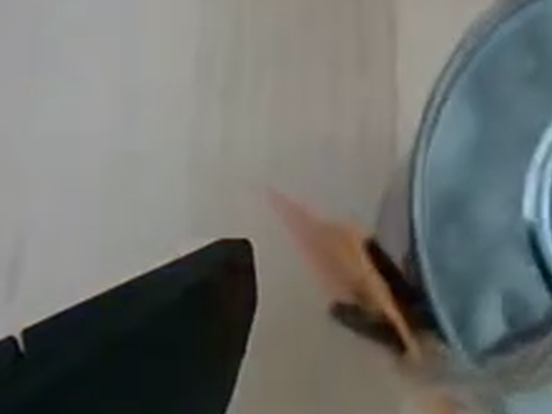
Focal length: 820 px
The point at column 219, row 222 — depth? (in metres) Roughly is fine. 0.20m
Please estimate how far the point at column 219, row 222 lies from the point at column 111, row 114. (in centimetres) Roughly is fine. 4cm
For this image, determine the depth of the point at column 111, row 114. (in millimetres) 200mm
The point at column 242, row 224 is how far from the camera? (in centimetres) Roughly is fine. 19cm
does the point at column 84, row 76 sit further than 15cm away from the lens yes
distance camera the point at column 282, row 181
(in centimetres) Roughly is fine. 20cm
